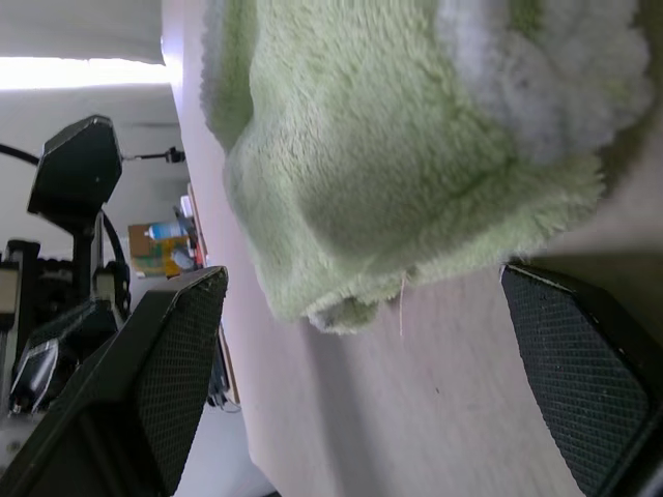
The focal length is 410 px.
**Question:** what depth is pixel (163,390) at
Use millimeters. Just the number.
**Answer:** 65

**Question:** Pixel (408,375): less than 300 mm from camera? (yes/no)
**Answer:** yes

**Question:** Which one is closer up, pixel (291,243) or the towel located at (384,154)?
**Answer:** towel located at (384,154)

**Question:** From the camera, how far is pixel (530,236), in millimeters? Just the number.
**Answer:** 82

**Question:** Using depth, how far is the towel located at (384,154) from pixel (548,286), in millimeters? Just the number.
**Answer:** 39

